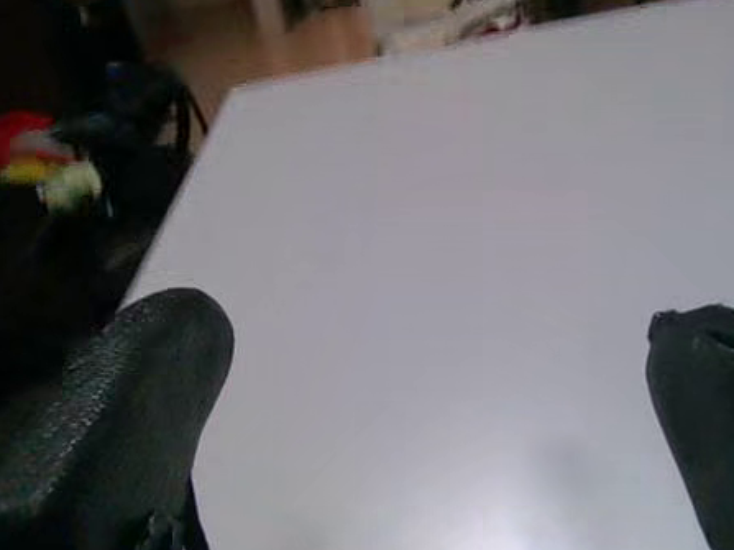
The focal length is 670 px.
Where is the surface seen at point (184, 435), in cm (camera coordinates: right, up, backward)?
(-2.3, -2.0, -8.5)

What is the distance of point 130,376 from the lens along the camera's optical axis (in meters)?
0.074

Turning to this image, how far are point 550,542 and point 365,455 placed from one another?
0.078m

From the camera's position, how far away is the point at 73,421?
0.066 meters

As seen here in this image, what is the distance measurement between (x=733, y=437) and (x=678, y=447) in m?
0.017

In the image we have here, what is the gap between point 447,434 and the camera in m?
0.267

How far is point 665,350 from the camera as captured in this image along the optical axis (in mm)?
97

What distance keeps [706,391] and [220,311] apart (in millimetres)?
69

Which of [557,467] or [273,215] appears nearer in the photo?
[557,467]

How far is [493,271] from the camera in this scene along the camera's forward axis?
35.4 cm

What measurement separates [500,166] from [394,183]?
7.2 centimetres

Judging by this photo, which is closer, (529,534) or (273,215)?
(529,534)

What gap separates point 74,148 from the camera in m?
1.207

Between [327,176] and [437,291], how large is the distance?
17.5 centimetres

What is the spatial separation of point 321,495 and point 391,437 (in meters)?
0.037

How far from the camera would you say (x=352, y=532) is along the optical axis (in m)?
0.234

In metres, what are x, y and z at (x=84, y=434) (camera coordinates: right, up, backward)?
(-0.027, -0.015, -0.065)

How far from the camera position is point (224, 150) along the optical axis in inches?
22.63

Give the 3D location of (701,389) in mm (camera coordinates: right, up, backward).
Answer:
(44, -15, -86)

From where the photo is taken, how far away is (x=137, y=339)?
81 mm
